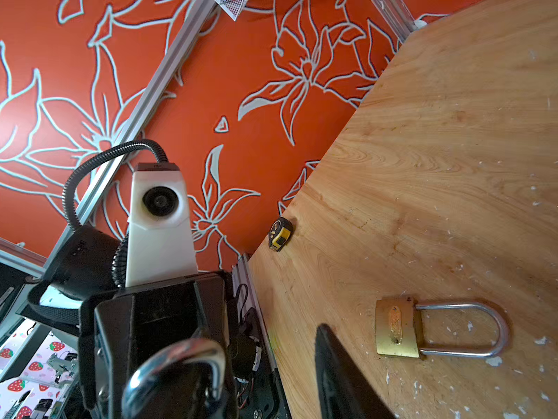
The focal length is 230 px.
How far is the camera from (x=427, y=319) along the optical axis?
26.6 centimetres

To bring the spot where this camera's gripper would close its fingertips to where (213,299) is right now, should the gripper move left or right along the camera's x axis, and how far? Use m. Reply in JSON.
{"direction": "left", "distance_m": 0.034}

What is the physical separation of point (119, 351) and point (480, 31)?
0.633 metres

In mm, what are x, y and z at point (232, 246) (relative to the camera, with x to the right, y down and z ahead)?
(-143, 103, 704)

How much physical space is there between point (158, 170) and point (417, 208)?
338mm

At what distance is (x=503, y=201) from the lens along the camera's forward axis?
0.269 m

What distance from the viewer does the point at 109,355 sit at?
0.340 feet

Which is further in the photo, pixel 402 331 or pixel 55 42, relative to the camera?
pixel 55 42

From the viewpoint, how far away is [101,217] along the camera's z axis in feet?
1.887

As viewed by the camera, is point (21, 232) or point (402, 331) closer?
point (402, 331)

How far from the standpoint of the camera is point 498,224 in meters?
0.262

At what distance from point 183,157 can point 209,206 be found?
0.143 meters

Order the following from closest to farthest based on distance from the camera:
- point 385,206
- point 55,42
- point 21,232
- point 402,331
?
1. point 402,331
2. point 385,206
3. point 55,42
4. point 21,232

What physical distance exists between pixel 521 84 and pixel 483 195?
0.157m

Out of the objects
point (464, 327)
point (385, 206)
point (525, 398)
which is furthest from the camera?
point (385, 206)

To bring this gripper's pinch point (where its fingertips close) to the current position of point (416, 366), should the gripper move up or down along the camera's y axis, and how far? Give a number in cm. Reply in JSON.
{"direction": "down", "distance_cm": 10.1}

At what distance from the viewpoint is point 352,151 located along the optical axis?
543mm

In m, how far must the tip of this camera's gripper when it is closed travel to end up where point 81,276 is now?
0.191

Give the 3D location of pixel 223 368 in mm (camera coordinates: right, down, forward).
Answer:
(-21, 54, 85)

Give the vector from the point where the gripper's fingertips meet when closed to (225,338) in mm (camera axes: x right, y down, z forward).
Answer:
(-21, 16, 29)

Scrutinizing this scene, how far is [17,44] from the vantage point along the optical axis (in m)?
0.431

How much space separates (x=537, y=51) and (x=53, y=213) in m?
0.941

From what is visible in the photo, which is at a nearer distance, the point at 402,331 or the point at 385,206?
the point at 402,331

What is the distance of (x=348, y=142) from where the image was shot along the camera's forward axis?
57.2 cm

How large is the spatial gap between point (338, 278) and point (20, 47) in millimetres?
751

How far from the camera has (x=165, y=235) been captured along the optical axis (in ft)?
0.522

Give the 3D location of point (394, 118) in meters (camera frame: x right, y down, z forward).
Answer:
(0.231, -0.173, 0.485)
